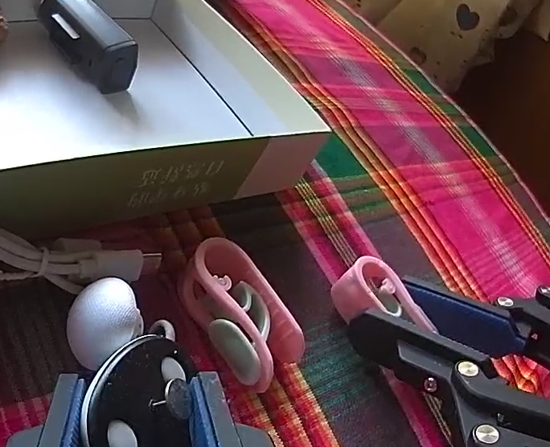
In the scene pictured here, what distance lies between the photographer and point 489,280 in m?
0.268

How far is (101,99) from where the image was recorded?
0.205 meters

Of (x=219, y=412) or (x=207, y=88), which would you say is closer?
(x=219, y=412)

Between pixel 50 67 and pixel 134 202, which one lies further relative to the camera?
pixel 50 67

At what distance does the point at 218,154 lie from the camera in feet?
0.541

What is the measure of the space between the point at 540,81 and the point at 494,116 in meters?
0.131

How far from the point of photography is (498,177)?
377 millimetres

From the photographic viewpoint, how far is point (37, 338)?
0.416 feet

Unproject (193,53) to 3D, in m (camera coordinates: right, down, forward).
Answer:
(-0.040, -0.091, 0.253)

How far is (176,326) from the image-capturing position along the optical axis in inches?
6.01

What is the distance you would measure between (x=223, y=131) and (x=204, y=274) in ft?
0.322

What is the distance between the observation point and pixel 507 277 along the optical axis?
0.282m

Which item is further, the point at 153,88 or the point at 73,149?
the point at 153,88

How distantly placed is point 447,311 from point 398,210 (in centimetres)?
9.1

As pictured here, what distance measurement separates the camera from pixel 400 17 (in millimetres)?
779

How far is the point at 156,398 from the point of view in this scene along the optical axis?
104 millimetres

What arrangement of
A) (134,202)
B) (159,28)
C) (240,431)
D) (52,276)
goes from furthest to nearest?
(159,28) > (134,202) > (52,276) > (240,431)

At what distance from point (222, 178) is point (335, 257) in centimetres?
6.4

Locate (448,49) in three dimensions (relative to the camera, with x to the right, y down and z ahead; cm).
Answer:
(34.9, -32.8, 87.7)

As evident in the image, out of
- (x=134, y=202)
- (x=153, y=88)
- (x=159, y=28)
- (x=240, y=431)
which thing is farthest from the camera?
(x=159, y=28)

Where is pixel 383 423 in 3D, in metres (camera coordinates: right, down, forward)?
(0.043, 0.070, 0.169)

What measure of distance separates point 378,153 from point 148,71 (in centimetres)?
14.0

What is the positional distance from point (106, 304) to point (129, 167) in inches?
1.73
